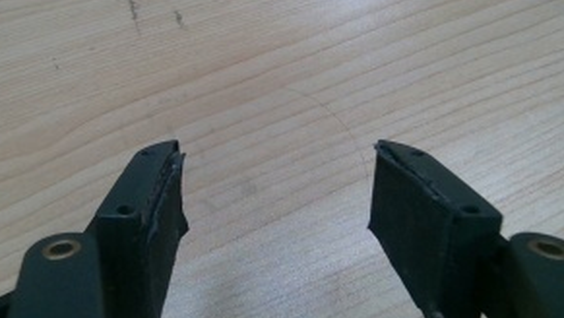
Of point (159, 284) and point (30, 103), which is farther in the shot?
point (30, 103)

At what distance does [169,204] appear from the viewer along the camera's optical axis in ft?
0.29

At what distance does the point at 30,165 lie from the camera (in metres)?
0.16

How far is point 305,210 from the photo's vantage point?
0.501 ft

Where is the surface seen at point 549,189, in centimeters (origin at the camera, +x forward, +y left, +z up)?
(15.8, -9.3, -1.0)

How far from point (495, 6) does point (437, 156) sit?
3.55 inches

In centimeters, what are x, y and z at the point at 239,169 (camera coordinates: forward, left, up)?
(16.1, 1.7, -0.4)

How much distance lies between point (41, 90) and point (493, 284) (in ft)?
0.62

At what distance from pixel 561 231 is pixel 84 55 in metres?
0.21

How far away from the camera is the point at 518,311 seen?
0.218ft

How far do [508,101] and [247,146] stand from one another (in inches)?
4.15

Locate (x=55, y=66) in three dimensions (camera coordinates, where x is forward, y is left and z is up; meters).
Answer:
(0.189, 0.109, 0.044)

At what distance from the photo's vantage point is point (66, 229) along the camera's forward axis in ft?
0.49

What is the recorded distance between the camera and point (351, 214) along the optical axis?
0.499ft

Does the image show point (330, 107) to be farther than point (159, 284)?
Yes

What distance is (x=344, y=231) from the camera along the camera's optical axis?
5.86 inches

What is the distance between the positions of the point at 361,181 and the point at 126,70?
0.378ft

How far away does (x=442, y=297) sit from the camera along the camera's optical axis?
0.08 metres

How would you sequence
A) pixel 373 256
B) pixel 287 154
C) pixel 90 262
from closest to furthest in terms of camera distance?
pixel 90 262 → pixel 373 256 → pixel 287 154

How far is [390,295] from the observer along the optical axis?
138mm

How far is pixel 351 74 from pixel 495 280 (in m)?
0.12

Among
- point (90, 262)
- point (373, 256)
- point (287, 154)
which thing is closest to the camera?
point (90, 262)
